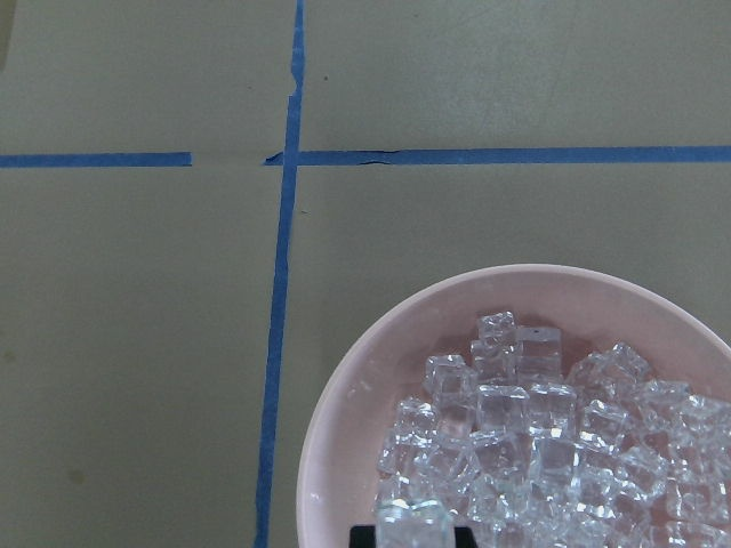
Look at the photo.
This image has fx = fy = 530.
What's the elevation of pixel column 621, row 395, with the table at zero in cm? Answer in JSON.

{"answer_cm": 4.5}

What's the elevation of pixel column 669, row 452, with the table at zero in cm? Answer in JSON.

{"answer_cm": 5.8}

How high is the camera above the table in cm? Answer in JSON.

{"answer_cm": 33.4}

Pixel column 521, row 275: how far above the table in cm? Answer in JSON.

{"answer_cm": 9.7}

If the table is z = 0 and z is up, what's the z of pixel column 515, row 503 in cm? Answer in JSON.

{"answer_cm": 5.1}

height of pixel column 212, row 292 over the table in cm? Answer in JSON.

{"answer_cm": 0.0}

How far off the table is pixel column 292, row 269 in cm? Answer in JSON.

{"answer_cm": 0.0}

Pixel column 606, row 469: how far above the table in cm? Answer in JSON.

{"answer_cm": 5.0}

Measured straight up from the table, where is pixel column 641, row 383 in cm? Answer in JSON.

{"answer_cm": 5.0}

